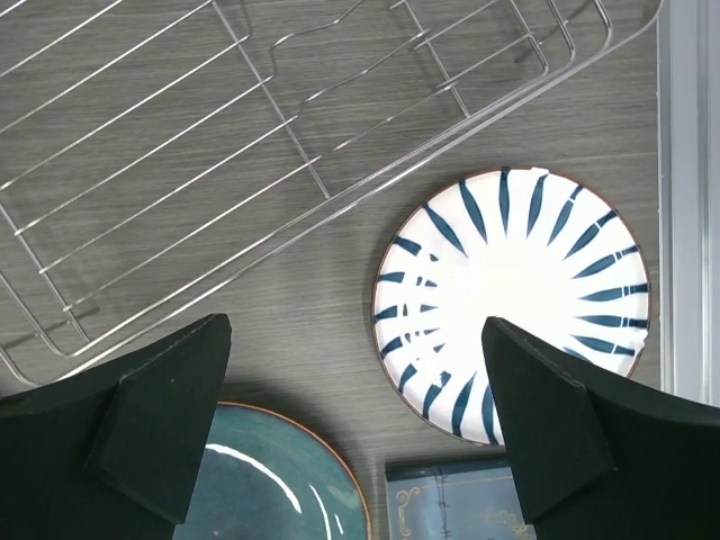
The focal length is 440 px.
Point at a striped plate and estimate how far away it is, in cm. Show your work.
Pixel: (523, 246)
Opposite edges: (383, 365), (628, 231)
Size in the image = √((628 − 383)² + (365 − 231)²) = 279 px
Actual size ≈ 20.0 cm
Distance = focal length × actual size / size in the image = 440 × 20.0 / 279 = 31.5 cm
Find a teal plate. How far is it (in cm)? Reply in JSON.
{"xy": [273, 483], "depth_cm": 33.8}
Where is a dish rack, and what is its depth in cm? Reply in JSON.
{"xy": [106, 117], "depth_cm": 31.0}
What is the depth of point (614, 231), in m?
0.314
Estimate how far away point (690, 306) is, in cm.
34.1
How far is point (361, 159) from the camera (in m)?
0.318
